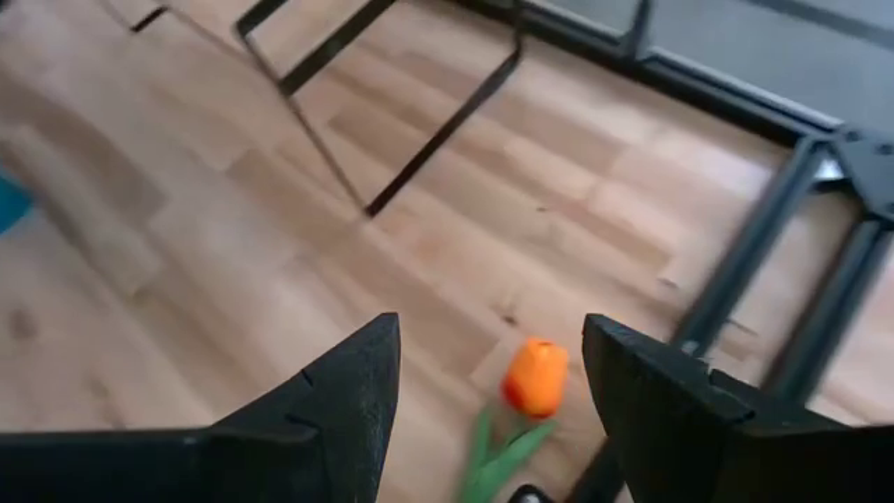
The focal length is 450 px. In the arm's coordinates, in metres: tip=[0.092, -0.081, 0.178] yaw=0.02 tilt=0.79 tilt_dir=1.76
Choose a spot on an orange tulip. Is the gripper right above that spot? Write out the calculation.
Orange tulip: pixel (535, 376)
Where the gripper would land: (526, 401)
Error right in the image ≈ 0.005 m
Error up in the image ≈ 0.014 m
Image right, in the arm's axes = (cos(yaw), sin(yaw)) = (cos(0.02), sin(0.02)) = (1.000, 0.020)
Image up, in the arm's axes = (-sin(yaw), cos(yaw)) = (-0.020, 1.000)
Move = error right · image right + error up · image up = 0.005 · (1.000, 0.020) + 0.014 · (-0.020, 1.000) = (0.005, 0.014) m
Target = tip + move = (0.092, -0.081) + (0.005, 0.014) = (0.097, -0.067) m
Length of the move = √(0.005² + 0.014²) = 0.015 m
Lined up (within 0.02 m)? 0.015 < 0.02, so yes
